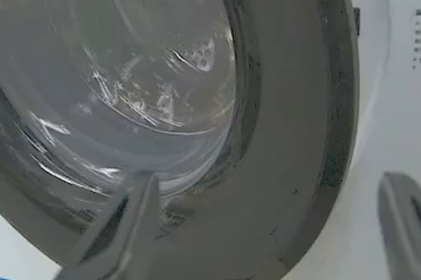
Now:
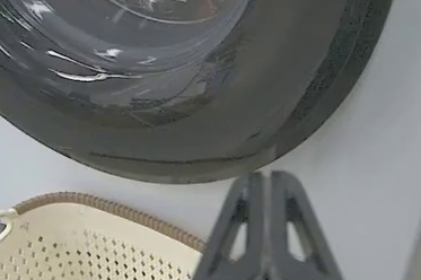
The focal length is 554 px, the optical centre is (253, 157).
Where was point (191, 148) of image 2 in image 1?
[214, 247]
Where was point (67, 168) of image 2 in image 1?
out of view
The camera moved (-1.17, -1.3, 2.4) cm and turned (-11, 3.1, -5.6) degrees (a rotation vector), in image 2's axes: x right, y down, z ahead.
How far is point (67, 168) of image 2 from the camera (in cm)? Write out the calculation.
Match in image 1: out of view, so can't triangulate
Depth by eye: about 64.1 cm
